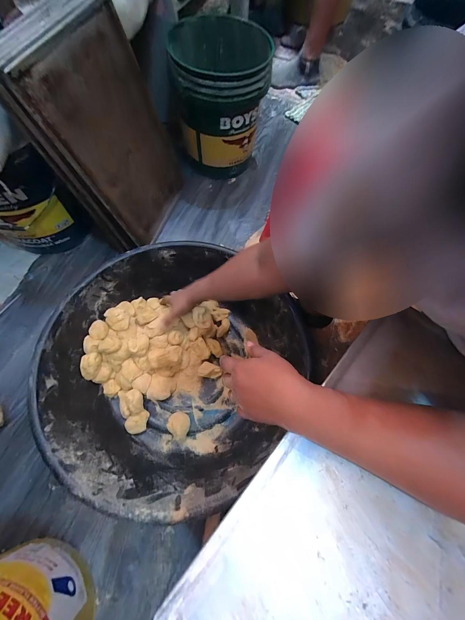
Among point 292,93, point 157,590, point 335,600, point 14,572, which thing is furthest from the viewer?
point 292,93

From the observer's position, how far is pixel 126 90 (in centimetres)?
58.6

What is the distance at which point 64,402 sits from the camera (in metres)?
0.489

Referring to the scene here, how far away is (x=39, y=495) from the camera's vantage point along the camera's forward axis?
51.5 cm

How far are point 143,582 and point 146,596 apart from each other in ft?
0.067

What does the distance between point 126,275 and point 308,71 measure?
122.2 cm

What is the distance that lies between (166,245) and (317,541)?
0.590m

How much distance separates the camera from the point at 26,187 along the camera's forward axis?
0.550m

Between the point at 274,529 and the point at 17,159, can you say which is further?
the point at 17,159

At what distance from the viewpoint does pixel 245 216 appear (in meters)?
0.852

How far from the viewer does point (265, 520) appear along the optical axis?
231 millimetres

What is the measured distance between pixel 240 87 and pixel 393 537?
0.902m

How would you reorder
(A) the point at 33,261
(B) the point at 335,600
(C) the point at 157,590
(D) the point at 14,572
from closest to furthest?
1. (B) the point at 335,600
2. (D) the point at 14,572
3. (C) the point at 157,590
4. (A) the point at 33,261

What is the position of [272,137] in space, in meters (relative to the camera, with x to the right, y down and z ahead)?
(0.169, -0.730, 1.016)

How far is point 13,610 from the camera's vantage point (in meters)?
0.307

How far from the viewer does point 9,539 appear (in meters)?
0.466

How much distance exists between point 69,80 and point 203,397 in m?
0.708

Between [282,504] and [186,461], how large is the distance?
1.172 feet

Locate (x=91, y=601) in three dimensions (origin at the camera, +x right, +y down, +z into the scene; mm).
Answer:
(-263, 543, 449)

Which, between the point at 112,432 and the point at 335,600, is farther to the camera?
the point at 112,432

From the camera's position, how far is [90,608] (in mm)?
444

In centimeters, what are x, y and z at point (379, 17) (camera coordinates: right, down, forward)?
(82.5, -164.3, 135.0)
